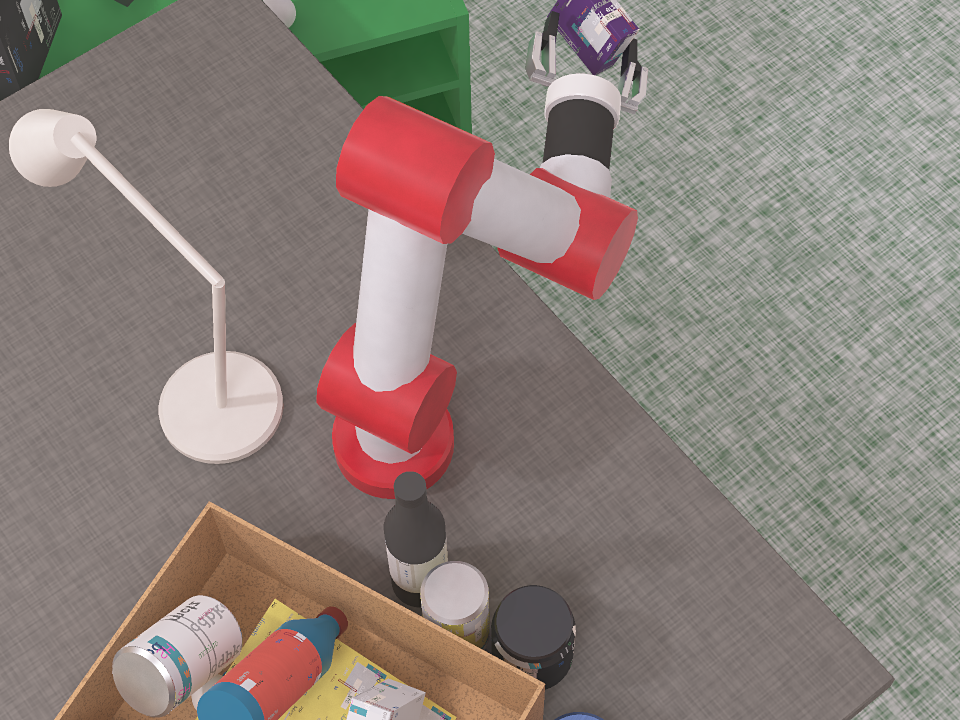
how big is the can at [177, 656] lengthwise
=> 0.13 m.
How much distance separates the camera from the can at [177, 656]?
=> 1.57 m.
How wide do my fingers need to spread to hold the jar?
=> 0.09 m.
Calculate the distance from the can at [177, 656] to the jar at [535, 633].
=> 0.34 m.
